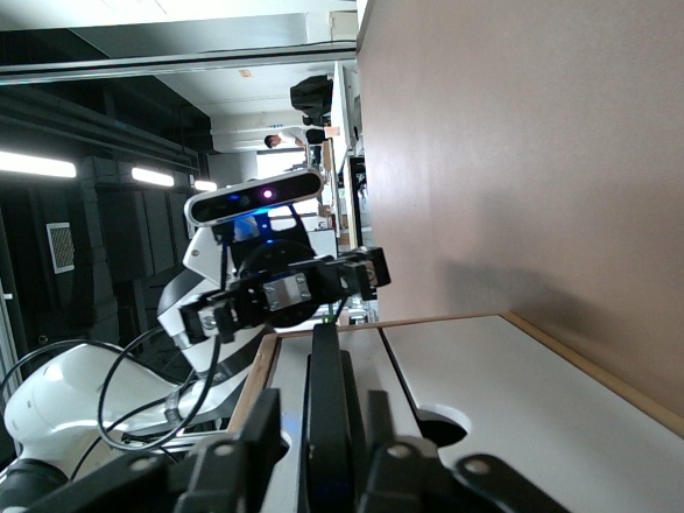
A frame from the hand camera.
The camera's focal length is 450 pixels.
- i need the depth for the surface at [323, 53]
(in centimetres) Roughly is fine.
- I'd estimate 129 centimetres.
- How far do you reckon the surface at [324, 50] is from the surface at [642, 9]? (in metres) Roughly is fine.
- Looks like 1.20 metres.
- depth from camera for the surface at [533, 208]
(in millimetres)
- Looks like 326 millimetres.
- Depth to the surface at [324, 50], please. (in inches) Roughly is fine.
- The camera is 51 inches from the surface at [324, 50].
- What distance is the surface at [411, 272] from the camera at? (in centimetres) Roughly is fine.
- The depth is 83 centimetres.
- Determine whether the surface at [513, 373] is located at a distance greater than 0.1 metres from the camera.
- yep
